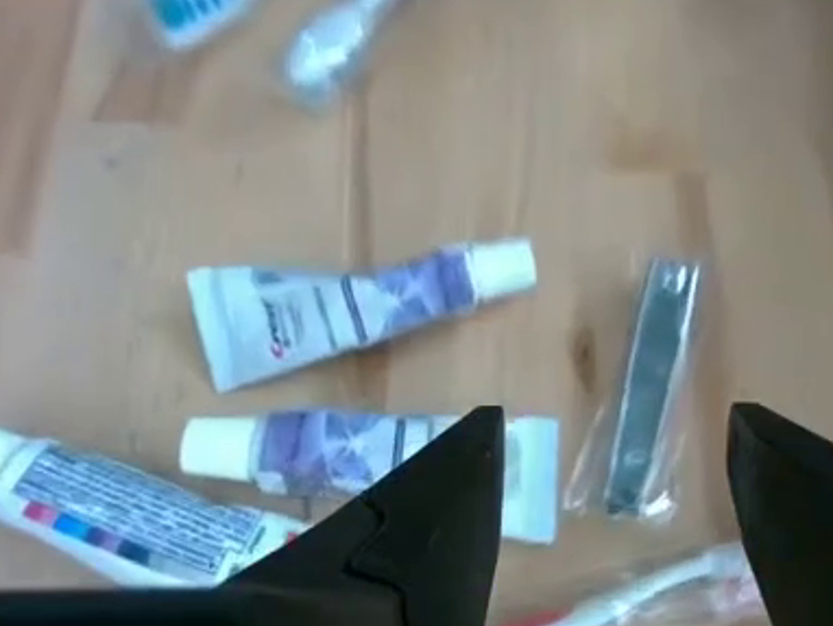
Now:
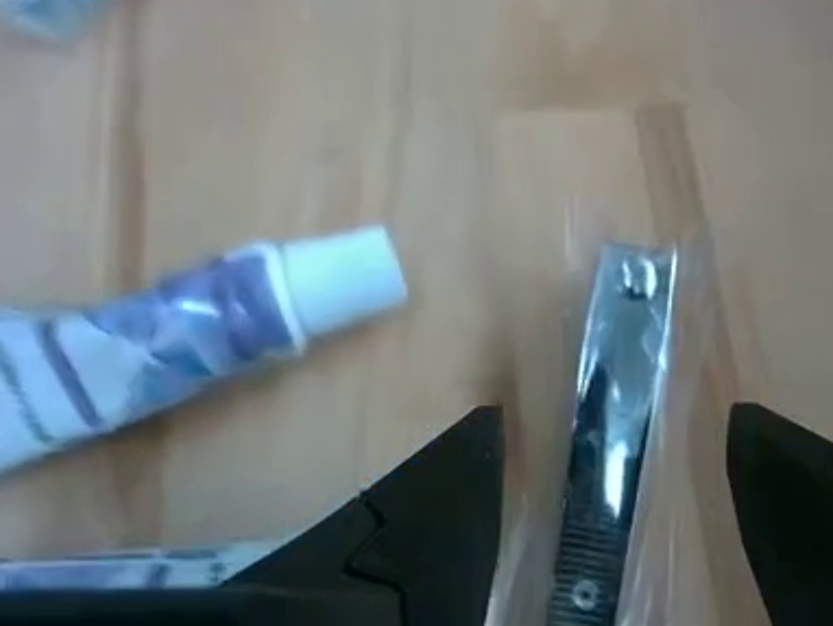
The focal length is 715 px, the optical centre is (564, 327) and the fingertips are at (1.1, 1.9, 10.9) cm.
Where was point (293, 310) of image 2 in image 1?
[476, 284]
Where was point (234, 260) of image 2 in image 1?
[448, 252]
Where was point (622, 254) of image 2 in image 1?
[665, 265]
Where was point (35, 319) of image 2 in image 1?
[339, 277]
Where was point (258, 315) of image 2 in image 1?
[460, 285]
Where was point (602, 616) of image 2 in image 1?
[643, 468]
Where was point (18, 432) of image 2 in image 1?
[321, 342]
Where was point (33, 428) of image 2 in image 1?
[330, 340]
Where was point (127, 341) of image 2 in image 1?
[389, 294]
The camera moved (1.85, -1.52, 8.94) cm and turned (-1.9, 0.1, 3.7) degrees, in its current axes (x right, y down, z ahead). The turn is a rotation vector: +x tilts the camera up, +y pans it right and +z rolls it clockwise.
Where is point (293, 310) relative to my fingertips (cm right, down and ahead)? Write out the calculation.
Match in image 1: (476, 284)
Lens distortion: small
Corrected for the turn = (476, 284) rotated by (1.9, -0.1, -3.7) degrees = (471, 266)
Shift in x = 471 - 293 = 178 px
Pixels from centre = 471 - 564 = -93 px
Depth = (focal length × move right - pixels from centre × move ahead) / shift = (715 × 1.85 - (-93) × 8.94) / 178 = (1322.75 - (-831.42)) / 178 = 2154.17 / 178 = 12.1 cm
Right of the camera = (x - centre x) × depth / focal length = (293 - 564) × 12.1 / 715 = -4.6 cm
Down from the camera = (y - centre y) × depth / focal length = (310 - 327) × 12.1 / 715 = -0.3 cm
From the fingertips = (right, down, depth) - fingertips = (-4.6, -0.3, 12.1) - (1.1, 1.9, 10.9) = (-5.7, -2.2, 1.2) cm
If I closed now, would that point be between the fingertips? no
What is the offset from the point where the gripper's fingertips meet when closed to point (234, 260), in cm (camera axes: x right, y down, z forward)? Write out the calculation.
Match in image 1: (448, 252)
Lens distortion: small
Corrected for the turn = (448, 252) rotated by (1.9, -0.1, -3.7) degrees = (441, 236)
Shift in x = 441 - 234 = 207 px
Pixels from centre = 441 - 564 = -123 px
Depth = (focal length × move right - pixels from centre × move ahead) / shift = (715 × 1.85 - (-123) × 8.94) / 207 = (1322.75 - (-1099.62)) / 207 = 2422.37 / 207 = 11.7 cm
Right of the camera = (x - centre x) × depth / focal length = (234 - 564) × 11.7 / 715 = -5.4 cm
Down from the camera = (y - centre y) × depth / focal length = (260 - 327) × 11.7 / 715 = -1.1 cm
From the fingertips = (right, down, depth) - fingertips = (-5.4, -1.1, 11.7) - (1.1, 1.9, 10.9) = (-6.5, -3.0, 0.8) cm
If I closed now, would that point be between the fingertips? no
